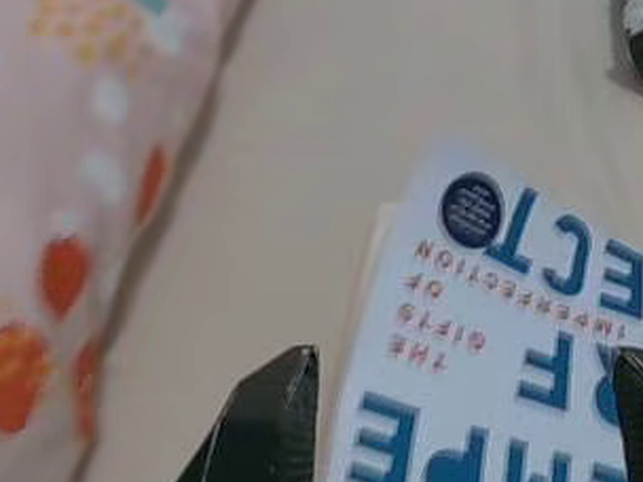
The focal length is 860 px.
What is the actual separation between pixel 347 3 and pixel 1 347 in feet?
1.141

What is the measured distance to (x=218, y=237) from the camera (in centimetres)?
45.0

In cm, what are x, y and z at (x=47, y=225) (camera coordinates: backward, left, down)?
(-33.5, 10.2, -0.6)

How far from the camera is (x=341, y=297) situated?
0.429 m

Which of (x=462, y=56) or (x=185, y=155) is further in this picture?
(x=462, y=56)

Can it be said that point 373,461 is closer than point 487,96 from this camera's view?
Yes

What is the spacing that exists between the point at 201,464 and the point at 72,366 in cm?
27.8

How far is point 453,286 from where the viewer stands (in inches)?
15.28

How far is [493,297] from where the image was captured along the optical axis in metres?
0.395

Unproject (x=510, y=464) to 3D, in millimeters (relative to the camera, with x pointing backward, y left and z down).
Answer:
(-354, -81, 95)

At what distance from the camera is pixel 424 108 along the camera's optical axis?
1.680 feet

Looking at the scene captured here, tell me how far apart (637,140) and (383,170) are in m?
0.158

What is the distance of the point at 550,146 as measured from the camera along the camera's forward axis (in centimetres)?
49.8

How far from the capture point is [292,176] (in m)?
0.476

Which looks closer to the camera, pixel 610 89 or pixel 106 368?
pixel 106 368

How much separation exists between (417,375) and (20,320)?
6.27 inches

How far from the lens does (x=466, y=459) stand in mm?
350

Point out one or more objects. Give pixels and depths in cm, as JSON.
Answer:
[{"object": "white blue-lettered book", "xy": [508, 398], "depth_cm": 37.1}]
